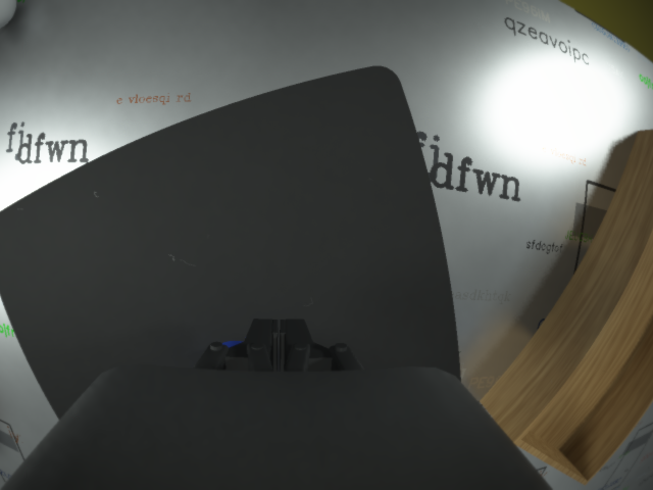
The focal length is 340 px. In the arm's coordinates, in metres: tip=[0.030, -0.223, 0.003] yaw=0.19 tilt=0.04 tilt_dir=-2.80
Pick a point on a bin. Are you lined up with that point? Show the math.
Bin: pixel (635, 324)
Where the gripper would land: (282, 299)
Gap right in the image ~ 0.368 m
Gap up in the image ~ -0.041 m
Image right, in the arm's axes = (cos(yaw), sin(yaw)) = (cos(0.19), sin(0.19)) = (0.982, 0.189)
Image up, in the arm's axes = (-sin(yaw), cos(yaw)) = (-0.189, 0.982)
Move = gap right * image right + gap up * image up = 0.368 * (0.982, 0.189) + (-0.041) * (-0.189, 0.982) = (0.369, 0.029) m
New position = tip + move = (0.030, -0.223) + (0.369, 0.029) = (0.399, -0.194) m
Distance to move = sqrt(0.369**2 + 0.029**2) = 0.370 m
Lined up (within 0.02 m)? 0.370 >= 0.02, so no
